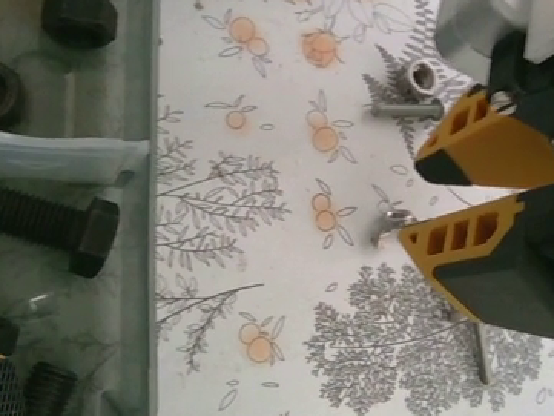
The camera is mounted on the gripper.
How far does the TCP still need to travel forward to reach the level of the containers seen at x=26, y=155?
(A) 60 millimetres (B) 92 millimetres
B
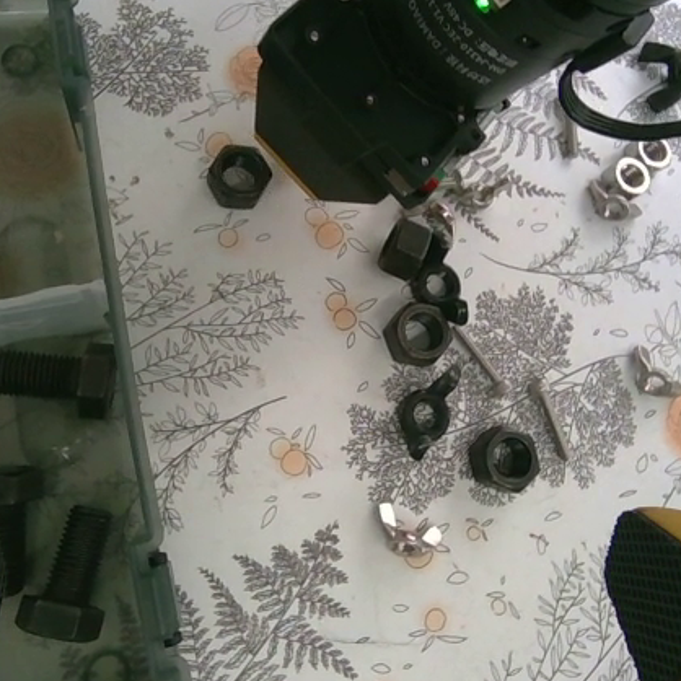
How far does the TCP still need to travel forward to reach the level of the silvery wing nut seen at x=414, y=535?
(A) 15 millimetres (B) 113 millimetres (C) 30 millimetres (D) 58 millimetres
B
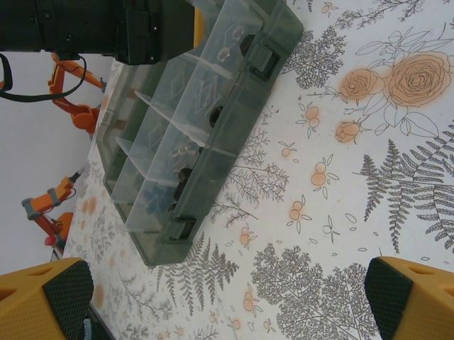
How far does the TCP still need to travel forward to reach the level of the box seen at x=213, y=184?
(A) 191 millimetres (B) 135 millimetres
A
